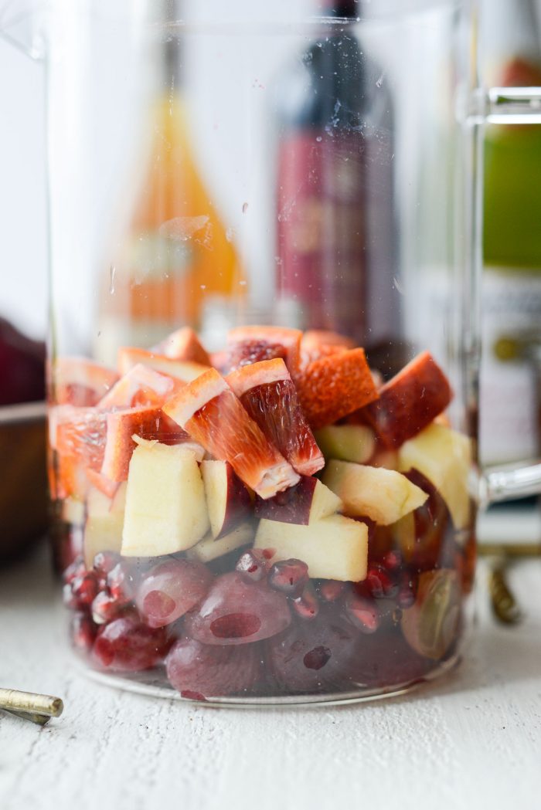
Quick check: width of the dark purple grape at column 238, row 612?
17 mm
The diced apple cube at column 163, row 501: how wide?
19 mm
What does the apple chunk with red skin at column 320, row 546 measure lengthwise?
27 mm
How far is the dark purple grape at column 238, row 612 from me, looking through this camera?
337 mm
How far away from the viewer does the blood orange wedge at column 230, row 433 sit?
337 mm
The diced apple cube at column 163, row 501 is how far from the camera?
338 mm
